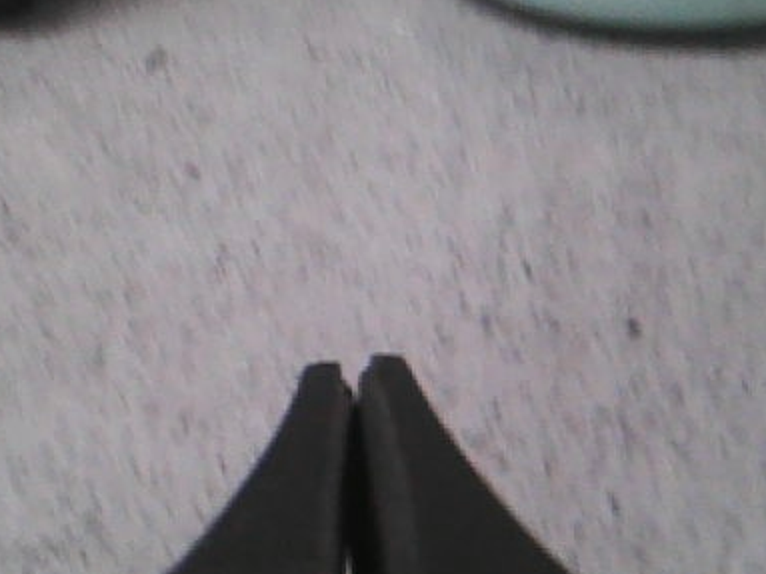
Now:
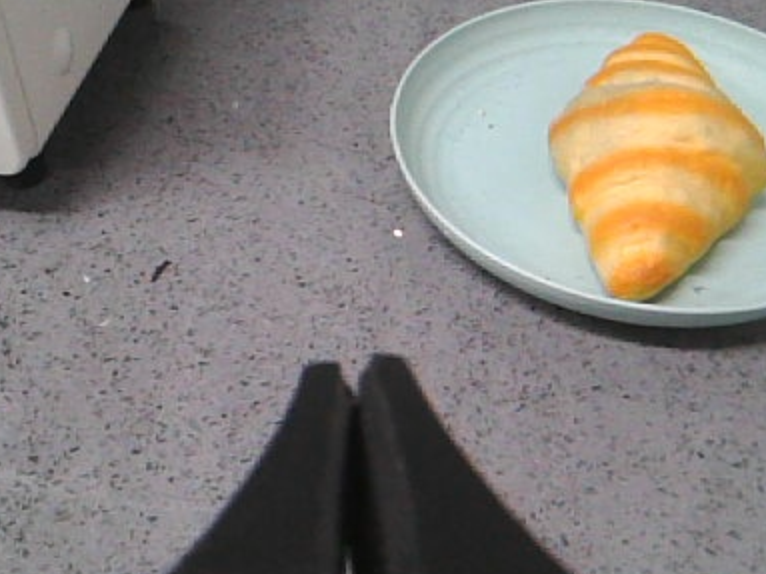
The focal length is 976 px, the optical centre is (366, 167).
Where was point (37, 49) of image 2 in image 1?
out of view
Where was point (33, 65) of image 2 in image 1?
out of view
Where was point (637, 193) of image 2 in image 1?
out of view
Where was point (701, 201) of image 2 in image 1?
out of view
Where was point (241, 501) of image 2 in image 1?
on the gripper
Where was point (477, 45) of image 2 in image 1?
out of view
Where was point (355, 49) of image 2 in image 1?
out of view
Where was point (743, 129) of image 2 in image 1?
out of view
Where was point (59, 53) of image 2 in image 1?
out of view
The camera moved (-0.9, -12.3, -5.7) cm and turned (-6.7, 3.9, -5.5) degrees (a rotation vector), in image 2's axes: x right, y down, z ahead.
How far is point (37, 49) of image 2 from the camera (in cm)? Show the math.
Match in image 1: out of view, so can't triangulate
Estimated depth ≈ 37.0 cm
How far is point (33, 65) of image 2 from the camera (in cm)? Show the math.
Match in image 1: out of view, so can't triangulate
Estimated depth ≈ 37.0 cm
